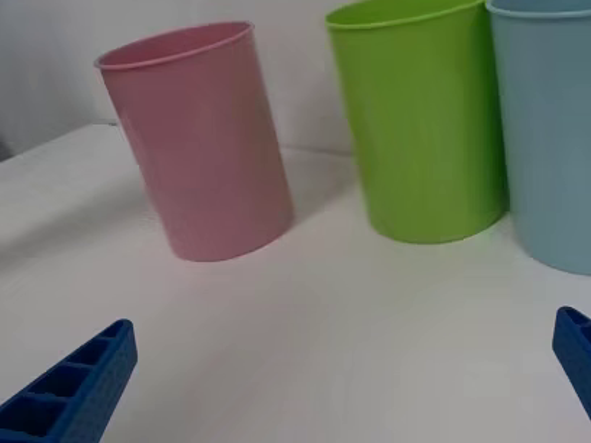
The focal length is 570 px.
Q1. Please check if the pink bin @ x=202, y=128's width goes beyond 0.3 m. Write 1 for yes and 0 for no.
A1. 0

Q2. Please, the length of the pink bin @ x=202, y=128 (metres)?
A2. 0.261 m.

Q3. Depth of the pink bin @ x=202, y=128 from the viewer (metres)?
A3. 0.528 m.

